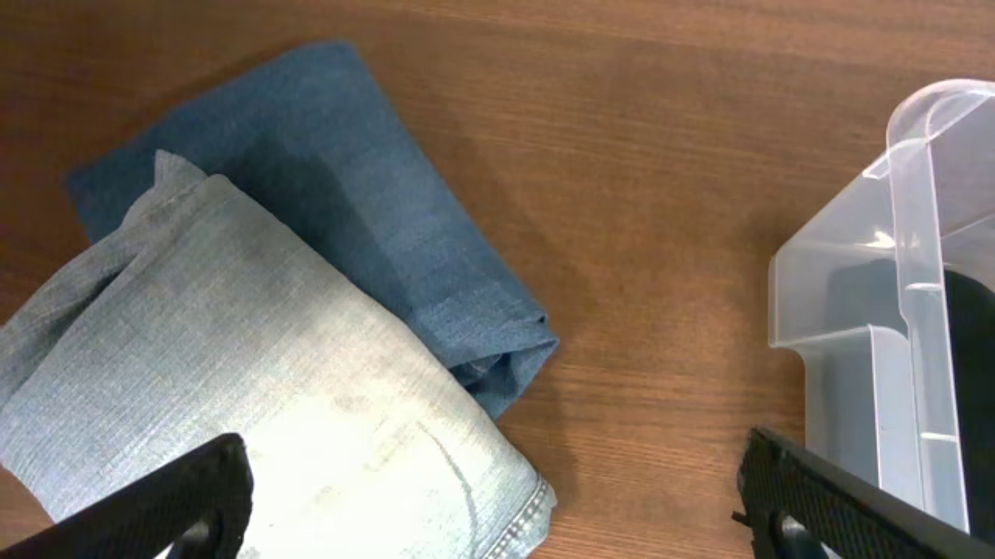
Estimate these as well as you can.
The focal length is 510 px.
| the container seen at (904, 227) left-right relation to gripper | Right |
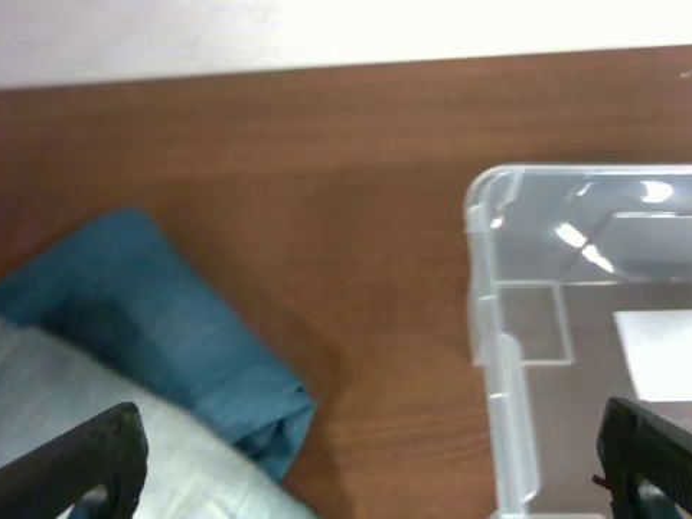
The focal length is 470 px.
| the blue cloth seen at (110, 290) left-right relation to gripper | Left |
